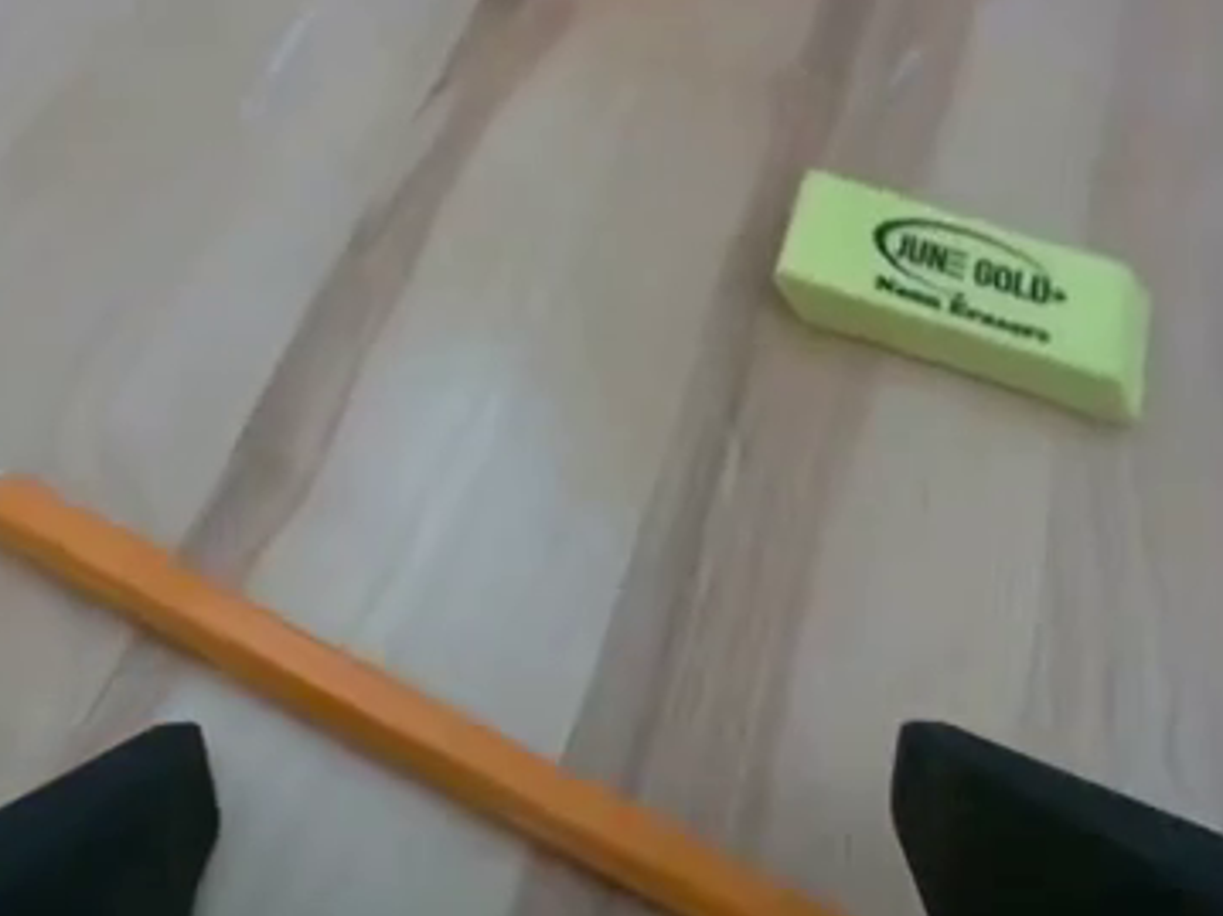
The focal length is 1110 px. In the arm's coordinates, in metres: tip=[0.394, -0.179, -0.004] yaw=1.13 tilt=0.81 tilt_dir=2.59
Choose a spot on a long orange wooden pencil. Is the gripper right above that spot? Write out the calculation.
Long orange wooden pencil: at (447, 750)
Where the gripper would land: (557, 777)
Offset right in the image ≈ -0.011 m
Offset up in the image ≈ 0.002 m
Image right, in the arm's axes = (cos(yaw), sin(yaw)) = (cos(1.13), sin(1.13)) = (0.427, 0.904)
Image up, in the arm's axes = (-sin(yaw), cos(yaw)) = (-0.904, 0.427)
Move = offset right × image right + offset up × image up = -0.011 × (0.427, 0.904) + 0.002 × (-0.904, 0.427) = (-0.007, -0.009) m
Goal = tip + move = (0.394, -0.179) + (-0.007, -0.009) = (0.387, -0.188) m
Length of the move = √((-0.007)² + (-0.009)²) = 0.011 m
Lined up (within 0.02 m)? 0.011 < 0.02, so yes
